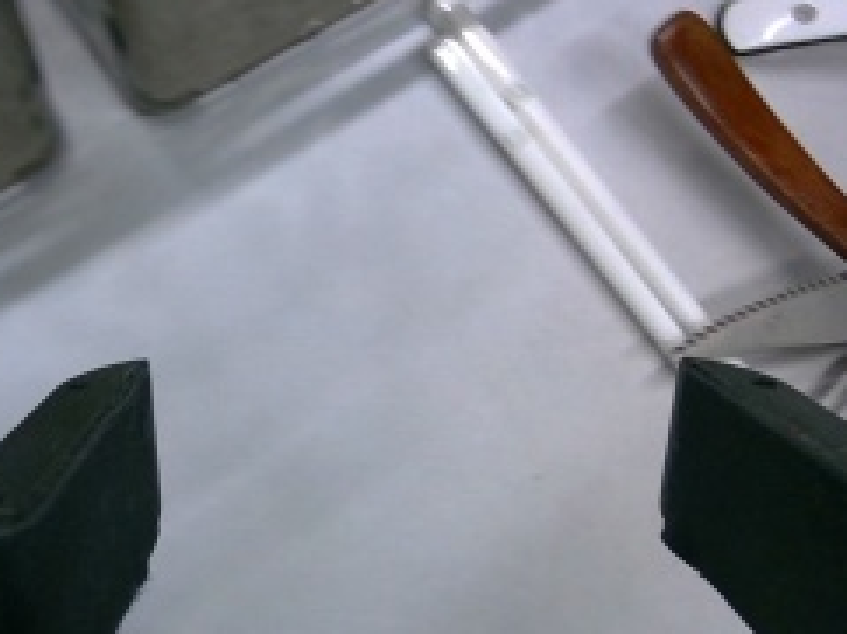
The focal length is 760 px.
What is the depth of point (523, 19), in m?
0.201
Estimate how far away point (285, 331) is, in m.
0.173
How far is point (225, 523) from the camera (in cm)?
16.3
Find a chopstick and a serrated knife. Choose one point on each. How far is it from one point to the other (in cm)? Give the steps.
Chopstick: at (474, 64), depth ≈ 19.4 cm
Serrated knife: at (824, 309), depth ≈ 18.7 cm
Offset across the image ≈ 10.6 cm
Depth offset = 19.4 - 18.7 = 0.7 cm
Total distance = sqrt(offset across the image^2 + depth offset^2) = sqrt(10.6^2 + 0.7^2) = 10.6 cm
